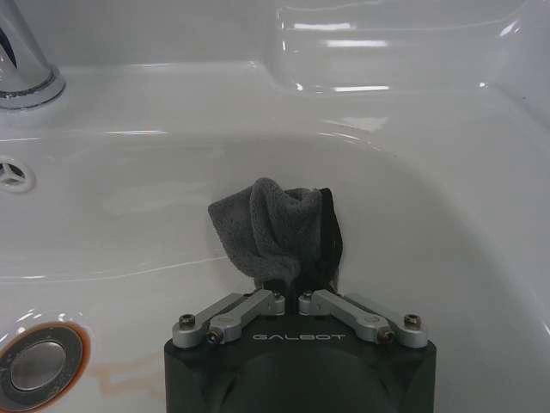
What's the distance from my viewpoint to the spot at (414,90)?
A: 0.464 m B: 0.243 m C: 0.067 m D: 0.127 m
B

Calculate the distance from the spot at (34,332) to the spot at (278,63).
A: 0.272 m B: 0.394 m
A

Give the depth of the spot at (409,268) relative to the camera.
A: 0.171 m B: 0.104 m
A

From the camera, how far is the spot at (278,63)?
A: 0.252 m B: 0.360 m
A

How far from the camera would you say the spot at (308,80) is?
A: 0.147 m B: 0.410 m C: 0.246 m
C

Compute the depth of the spot at (410,88) in camera coordinates.
A: 0.106 m B: 0.161 m C: 0.243 m D: 0.368 m
C

Estimate the camera's range to the spot at (90,322).
A: 0.420 m B: 0.716 m C: 0.247 m
C

